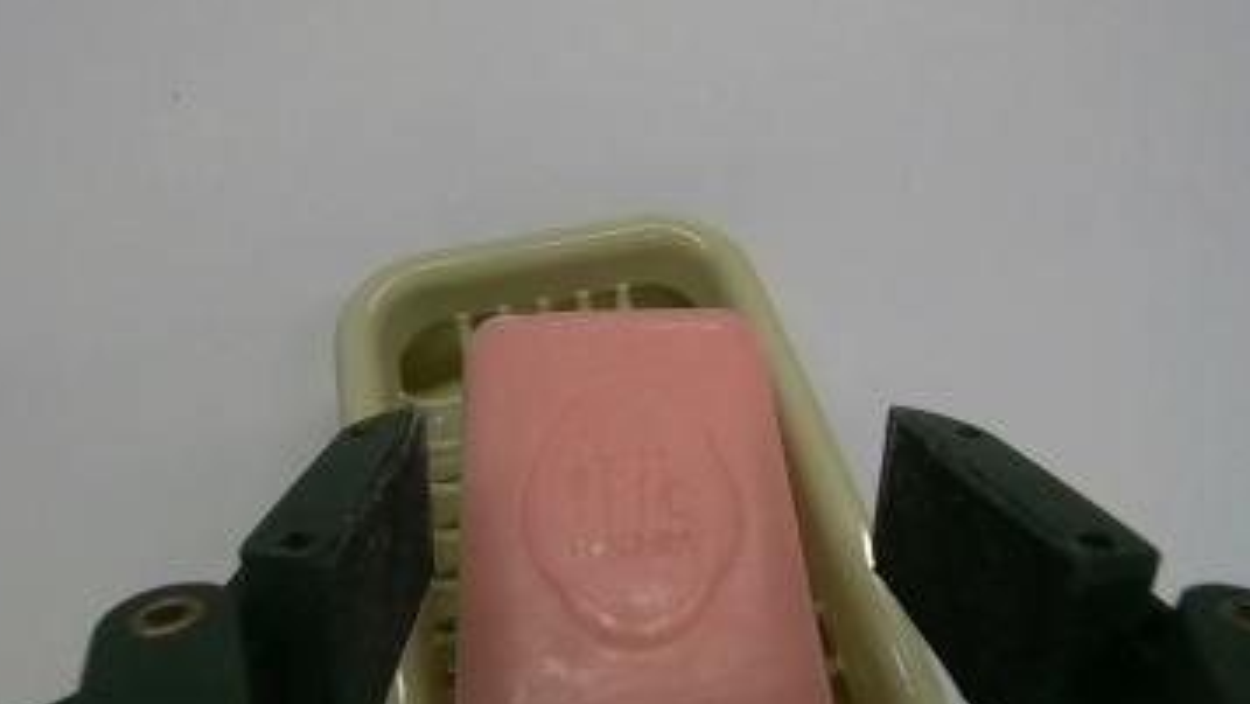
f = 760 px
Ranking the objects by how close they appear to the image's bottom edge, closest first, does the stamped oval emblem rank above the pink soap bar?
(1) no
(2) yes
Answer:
(1) no
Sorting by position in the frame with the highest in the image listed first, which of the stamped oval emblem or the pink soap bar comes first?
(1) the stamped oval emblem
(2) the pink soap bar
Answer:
(1) the stamped oval emblem
